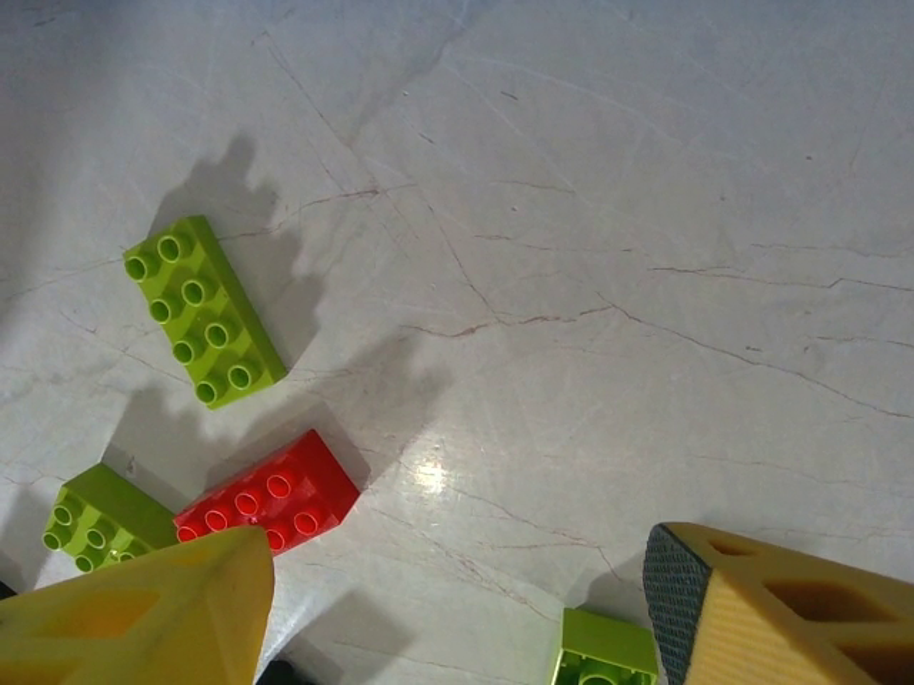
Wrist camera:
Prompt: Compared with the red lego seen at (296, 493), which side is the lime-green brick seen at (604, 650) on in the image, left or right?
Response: right

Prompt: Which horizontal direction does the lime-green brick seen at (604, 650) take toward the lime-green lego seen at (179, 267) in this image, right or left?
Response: left

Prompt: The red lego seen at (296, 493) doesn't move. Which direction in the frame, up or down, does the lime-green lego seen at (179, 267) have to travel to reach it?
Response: down

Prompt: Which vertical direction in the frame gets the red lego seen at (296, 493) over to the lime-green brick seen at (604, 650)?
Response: down

